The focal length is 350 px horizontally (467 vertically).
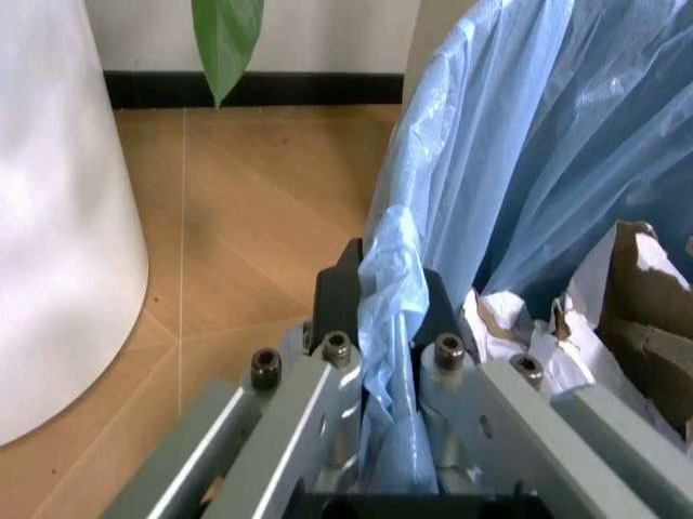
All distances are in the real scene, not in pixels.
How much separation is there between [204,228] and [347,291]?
53.9cm

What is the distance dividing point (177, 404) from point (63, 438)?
0.12 metres

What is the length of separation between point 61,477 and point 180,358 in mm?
149

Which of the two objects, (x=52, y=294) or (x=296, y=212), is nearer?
(x=52, y=294)

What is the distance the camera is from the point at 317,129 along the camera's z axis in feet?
2.59

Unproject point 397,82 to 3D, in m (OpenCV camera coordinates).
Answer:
(0.133, -0.330, 0.868)

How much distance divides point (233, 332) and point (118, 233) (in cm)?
17.4

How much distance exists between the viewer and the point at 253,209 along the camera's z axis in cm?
63.3

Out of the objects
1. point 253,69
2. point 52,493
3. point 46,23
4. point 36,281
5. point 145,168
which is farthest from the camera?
point 253,69

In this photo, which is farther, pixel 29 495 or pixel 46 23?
pixel 29 495

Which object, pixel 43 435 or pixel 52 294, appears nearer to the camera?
pixel 52 294

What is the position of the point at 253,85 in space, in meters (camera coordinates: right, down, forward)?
(-0.198, -0.288, 0.769)

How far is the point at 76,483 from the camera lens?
1.241 ft

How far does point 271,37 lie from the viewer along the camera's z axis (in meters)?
0.73

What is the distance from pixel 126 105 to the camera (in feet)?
2.33

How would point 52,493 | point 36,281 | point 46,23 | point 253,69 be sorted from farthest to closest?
point 253,69 > point 52,493 > point 36,281 > point 46,23

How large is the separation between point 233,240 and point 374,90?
474mm

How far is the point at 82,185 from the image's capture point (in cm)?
34.0

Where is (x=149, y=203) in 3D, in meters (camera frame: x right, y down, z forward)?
(-0.332, -0.073, 0.599)

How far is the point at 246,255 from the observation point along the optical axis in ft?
1.89

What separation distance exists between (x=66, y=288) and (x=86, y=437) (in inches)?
5.68

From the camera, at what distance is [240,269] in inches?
22.11

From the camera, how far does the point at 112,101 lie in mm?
698
